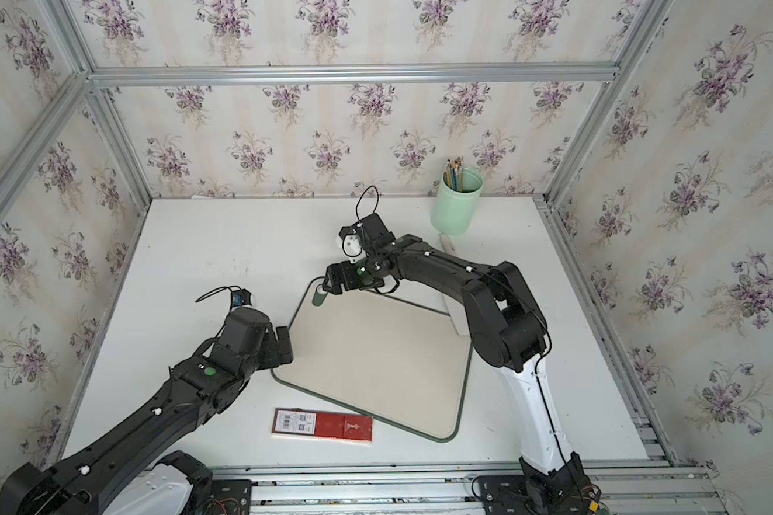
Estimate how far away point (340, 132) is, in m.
1.13
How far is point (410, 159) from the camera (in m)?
1.19
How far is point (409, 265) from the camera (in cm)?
73.2
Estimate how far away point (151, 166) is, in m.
1.19
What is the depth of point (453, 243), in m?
1.12
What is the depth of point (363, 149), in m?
1.16
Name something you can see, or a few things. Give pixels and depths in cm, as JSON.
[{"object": "aluminium mounting rail frame", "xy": [299, 498], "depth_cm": 76.1}, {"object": "utensils in cup", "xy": [454, 169], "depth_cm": 105.0}]
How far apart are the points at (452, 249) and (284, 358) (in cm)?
54.0
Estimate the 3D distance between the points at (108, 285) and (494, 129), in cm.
107.0
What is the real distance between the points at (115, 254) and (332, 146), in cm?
63.9
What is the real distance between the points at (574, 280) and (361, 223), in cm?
61.4
